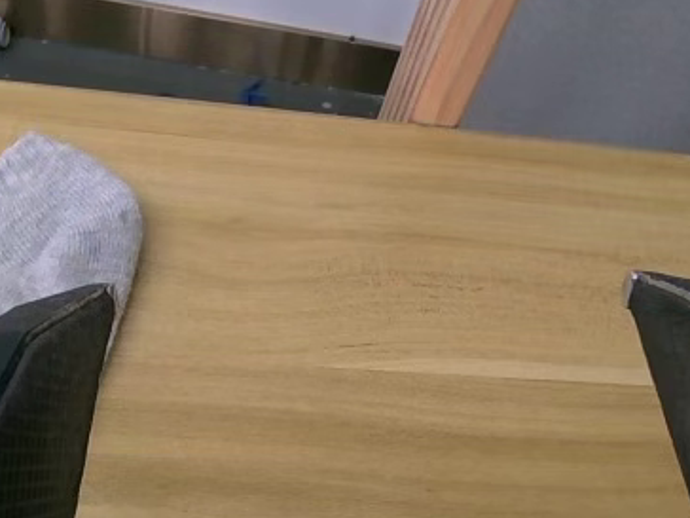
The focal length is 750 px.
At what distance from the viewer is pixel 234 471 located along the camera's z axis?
18.2 centimetres

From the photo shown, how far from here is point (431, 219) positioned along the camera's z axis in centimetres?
24.1

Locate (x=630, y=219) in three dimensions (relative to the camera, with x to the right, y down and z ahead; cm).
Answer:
(10.0, -1.4, 26.3)

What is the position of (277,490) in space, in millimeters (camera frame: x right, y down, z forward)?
(-16, 56, 181)

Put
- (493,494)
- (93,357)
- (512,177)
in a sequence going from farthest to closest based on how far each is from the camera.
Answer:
(512,177) > (493,494) > (93,357)

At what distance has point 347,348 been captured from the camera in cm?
20.8

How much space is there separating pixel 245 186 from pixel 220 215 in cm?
1.4

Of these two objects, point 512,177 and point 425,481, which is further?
point 512,177

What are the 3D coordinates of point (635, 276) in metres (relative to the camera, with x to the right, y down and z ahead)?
(0.041, 0.002, 0.106)

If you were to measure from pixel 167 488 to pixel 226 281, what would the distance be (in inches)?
2.40

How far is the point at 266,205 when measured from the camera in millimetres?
231

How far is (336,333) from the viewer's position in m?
0.210

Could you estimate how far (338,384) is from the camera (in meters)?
0.201

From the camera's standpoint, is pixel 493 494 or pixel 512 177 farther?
pixel 512 177

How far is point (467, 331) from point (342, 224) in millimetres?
50

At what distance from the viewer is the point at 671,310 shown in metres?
0.095

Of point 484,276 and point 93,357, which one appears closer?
point 93,357

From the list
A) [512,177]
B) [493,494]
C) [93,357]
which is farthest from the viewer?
[512,177]

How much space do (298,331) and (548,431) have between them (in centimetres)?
7.2

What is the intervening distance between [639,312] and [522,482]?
3.96 inches

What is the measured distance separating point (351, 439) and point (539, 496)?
4.9 cm

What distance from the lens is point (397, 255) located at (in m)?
0.230

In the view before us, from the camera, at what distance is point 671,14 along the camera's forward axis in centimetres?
58.3
